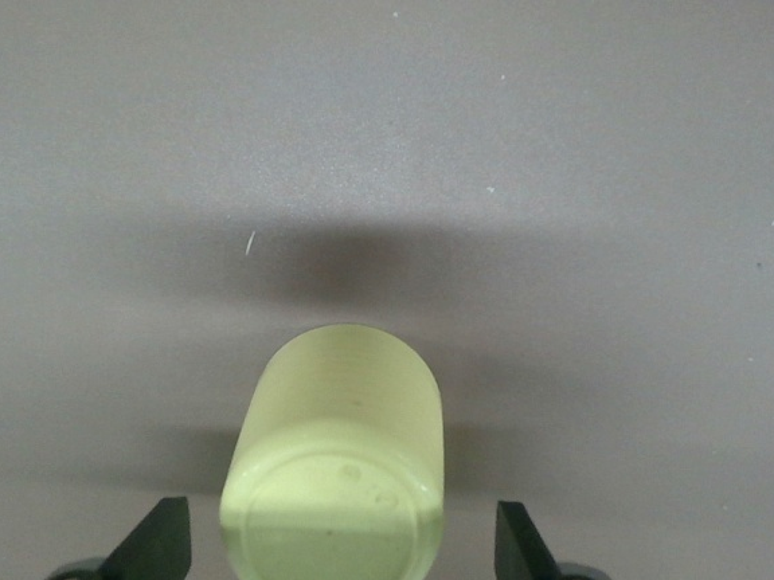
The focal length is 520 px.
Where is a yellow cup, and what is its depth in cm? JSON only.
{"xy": [332, 516], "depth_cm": 12.5}
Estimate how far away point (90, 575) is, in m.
0.113
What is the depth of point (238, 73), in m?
0.186
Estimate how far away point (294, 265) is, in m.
0.199
